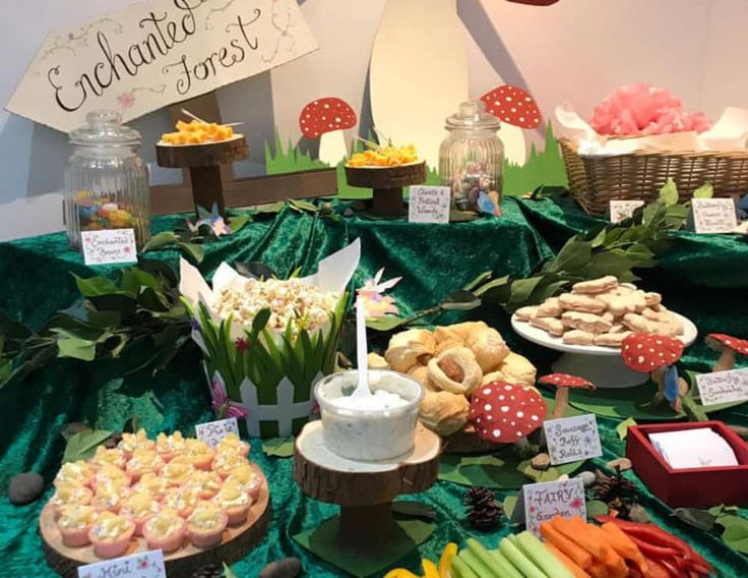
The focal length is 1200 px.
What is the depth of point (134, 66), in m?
2.137
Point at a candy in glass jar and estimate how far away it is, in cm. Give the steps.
Location: (106, 180)
Opposite edges: (103, 111), (109, 228)
Size in pixels = sqrt((109 - 103)^2 + (228 - 111)^2) = 117 px
Real size ≈ 19.0 cm
Depth = focal length * real size / size in pixels = 1200 * 19.0 / 117 = 194.9 cm
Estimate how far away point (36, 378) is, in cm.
183.4
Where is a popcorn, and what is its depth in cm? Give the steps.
Location: (279, 303)
Opposite edges: (216, 300), (334, 307)
Size in pixels = sqrt((334 - 216)^2 + (307 - 300)^2) = 118 px
Real size ≈ 17.4 cm
Depth = focal length * real size / size in pixels = 1200 * 17.4 / 118 = 176.9 cm
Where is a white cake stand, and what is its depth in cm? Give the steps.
Location: (595, 355)
Opposite edges: (515, 331), (690, 343)
Size in pixels = sqrt((690 - 515)^2 + (343 - 331)^2) = 175 px
Real size ≈ 28.2 cm
Depth = focal length * real size / size in pixels = 1200 * 28.2 / 175 = 193.4 cm
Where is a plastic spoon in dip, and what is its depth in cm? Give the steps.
Location: (361, 352)
Opposite edges: (360, 299), (362, 397)
Size in pixels = sqrt((362 - 360)^2 + (397 - 299)^2) = 98 px
Real size ≈ 11.7 cm
Depth = focal length * real size / size in pixels = 1200 * 11.7 / 98 = 143.3 cm
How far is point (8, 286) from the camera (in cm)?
202.3
